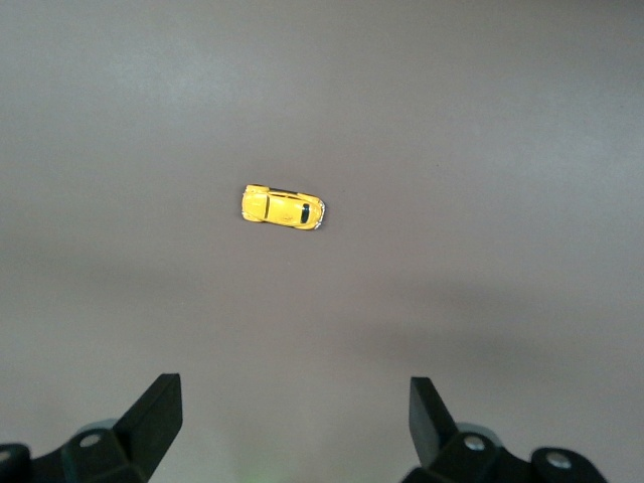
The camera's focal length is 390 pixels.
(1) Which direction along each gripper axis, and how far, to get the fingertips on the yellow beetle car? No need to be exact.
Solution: left by 4 centimeters, up by 7 centimeters, forward by 34 centimeters
